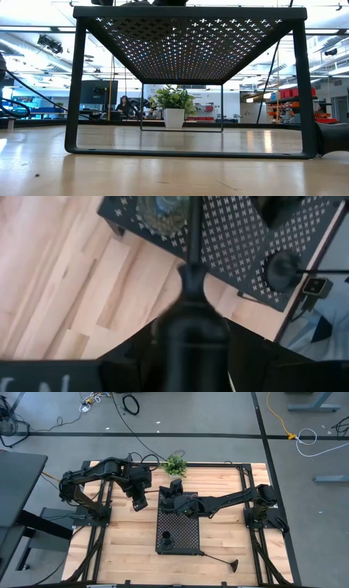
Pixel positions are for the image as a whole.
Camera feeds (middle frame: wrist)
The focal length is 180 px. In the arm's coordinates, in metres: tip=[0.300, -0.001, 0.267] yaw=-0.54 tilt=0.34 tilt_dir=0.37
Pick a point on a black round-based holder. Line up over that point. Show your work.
Black round-based holder: pixel (281, 269)
Where the gripper would land: (192, 326)
Gap right in the picture: about 0.183 m
Gap up in the picture: about 0.045 m
Picture right, in the arm's axes = (cos(yaw), sin(yaw)) = (cos(-0.54), sin(-0.54)) = (0.858, -0.514)
Picture up, in the arm's axes = (-sin(yaw), cos(yaw)) = (0.514, 0.858)
Move = gap right * picture right + gap up * picture up = 0.183 * (0.858, -0.514) + 0.045 * (0.514, 0.858) = (0.180, -0.055) m
New position = tip + move = (0.300, -0.001) + (0.180, -0.055) = (0.480, -0.056) m
Distance to move = sqrt(0.180^2 + (-0.055)^2) = 0.188 m
Lined up before moving (within 0.02 m)? 0.188 >= 0.02, so no
